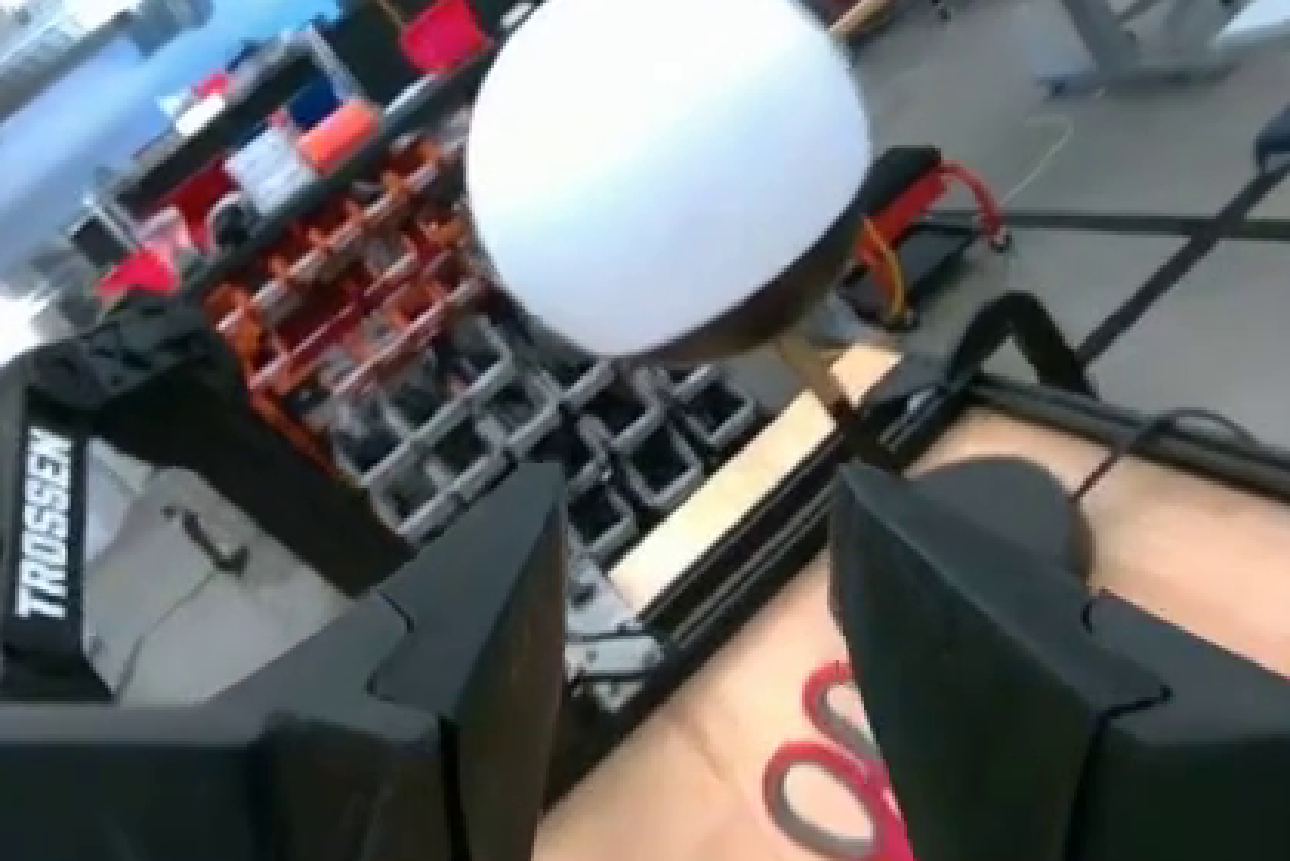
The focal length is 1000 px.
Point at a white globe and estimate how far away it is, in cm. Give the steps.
Location: (671, 143)
Edges: (498, 270), (814, 17)
Span in the image = √((814 − 498)² + (270 − 17)²) = 405 px
Actual span ≈ 18.5 cm
Depth = focal length × actual span ÷ span in the image = 1000 × 18.5 ÷ 405 = 45.7 cm
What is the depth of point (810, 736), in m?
0.565
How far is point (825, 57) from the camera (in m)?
0.448
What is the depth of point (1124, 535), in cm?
53.5
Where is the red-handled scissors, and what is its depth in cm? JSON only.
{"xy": [844, 757], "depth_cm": 53.7}
